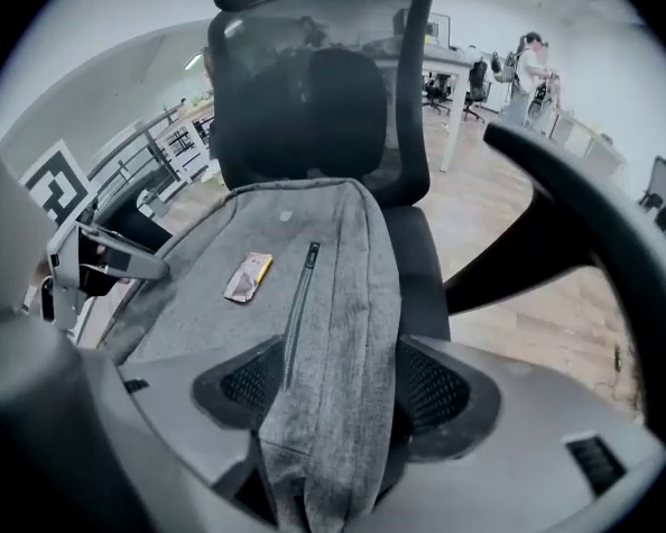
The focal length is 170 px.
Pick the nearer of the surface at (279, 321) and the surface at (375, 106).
the surface at (279, 321)

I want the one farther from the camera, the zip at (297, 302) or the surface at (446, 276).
the surface at (446, 276)

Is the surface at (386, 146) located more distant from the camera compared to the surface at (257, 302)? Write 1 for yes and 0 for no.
1

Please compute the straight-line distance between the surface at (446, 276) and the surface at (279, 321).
78.1 cm

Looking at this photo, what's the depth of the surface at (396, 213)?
30.4 cm

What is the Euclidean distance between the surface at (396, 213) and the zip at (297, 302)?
25.7 cm

